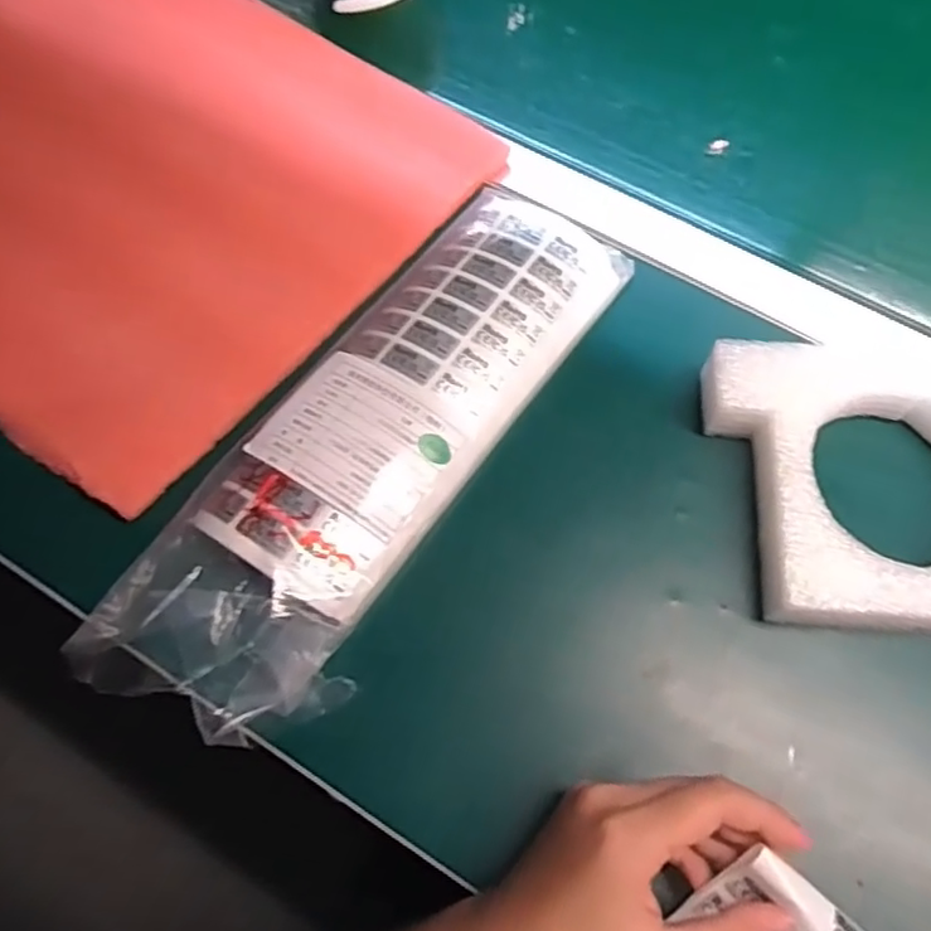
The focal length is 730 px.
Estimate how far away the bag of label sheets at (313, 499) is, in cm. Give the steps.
Edges: (583, 229), (183, 694)
Real size ≈ 33.8 cm
Size in the image = √((583 − 183)² + (694 − 229)²) = 613 px
Distance = focal length × real size / size in the image = 730 × 33.8 / 613 = 40.3 cm
